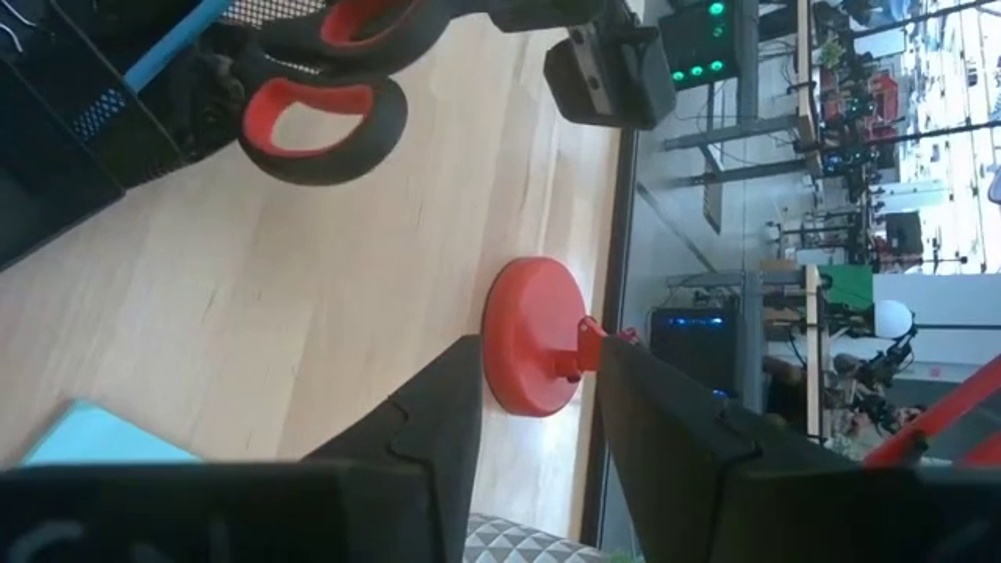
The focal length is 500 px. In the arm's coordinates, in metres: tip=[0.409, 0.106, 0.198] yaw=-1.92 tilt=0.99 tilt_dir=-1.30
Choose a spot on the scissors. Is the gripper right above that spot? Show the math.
Scissors: at (360, 39)
Spot straight below the gripper: (179, 359)
Error right in the picture ≈ -0.008 m (as if seen from straight overhead; perspective puts the point's pixel right of the landing spot)
Error up in the picture ≈ 0.100 m
Picture right, in the arm's axes = (cos(yaw), sin(yaw)) = (cos(-1.92), sin(-1.92)) = (-0.342, -0.940)
Picture up, in the arm's axes = (-sin(yaw), cos(yaw)) = (0.940, -0.342)
Move = error right × picture right + error up × picture up = -0.008 × (-0.342, -0.940) + 0.100 × (0.940, -0.342) = (0.097, -0.027) m
Goal = tip + move = (0.409, 0.106) + (0.097, -0.027) = (0.506, 0.079) m
Length of the move = √(0.097² + (-0.027)²) = 0.101 m
Lined up (within 0.02 m)? 0.101 ≥ 0.02, so no
